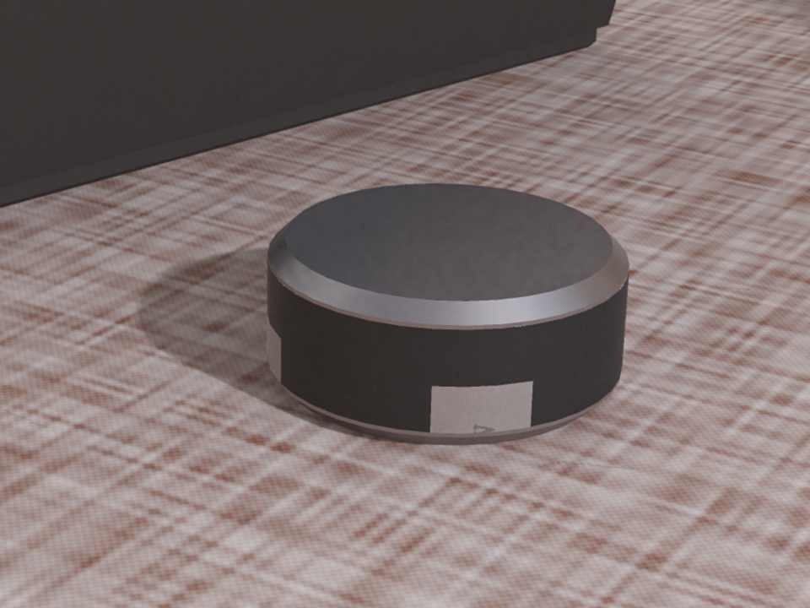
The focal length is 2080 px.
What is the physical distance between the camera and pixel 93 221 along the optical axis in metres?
0.591

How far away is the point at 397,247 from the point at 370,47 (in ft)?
0.688

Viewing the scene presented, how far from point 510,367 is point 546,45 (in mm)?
316

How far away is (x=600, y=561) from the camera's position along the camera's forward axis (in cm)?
41.9

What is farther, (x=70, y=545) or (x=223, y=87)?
(x=223, y=87)

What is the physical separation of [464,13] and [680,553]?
0.320 meters

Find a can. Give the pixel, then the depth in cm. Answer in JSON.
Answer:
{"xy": [446, 312], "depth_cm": 45.1}

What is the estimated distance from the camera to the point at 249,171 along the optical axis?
634 mm

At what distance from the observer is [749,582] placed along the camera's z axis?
414 millimetres

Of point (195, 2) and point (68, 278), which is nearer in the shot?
point (68, 278)

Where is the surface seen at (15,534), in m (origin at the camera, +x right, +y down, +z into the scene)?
(-0.079, 0.047, 0.423)

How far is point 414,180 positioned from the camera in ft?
2.069

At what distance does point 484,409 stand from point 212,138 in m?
0.217

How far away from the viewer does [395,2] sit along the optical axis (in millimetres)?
674

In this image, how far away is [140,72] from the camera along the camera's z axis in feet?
1.993

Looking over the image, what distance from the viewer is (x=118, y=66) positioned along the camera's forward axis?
23.61 inches

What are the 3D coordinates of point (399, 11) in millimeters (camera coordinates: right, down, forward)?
(-2, -95, 679)

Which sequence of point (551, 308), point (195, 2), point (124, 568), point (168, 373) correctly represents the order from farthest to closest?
point (195, 2) > point (168, 373) > point (551, 308) > point (124, 568)
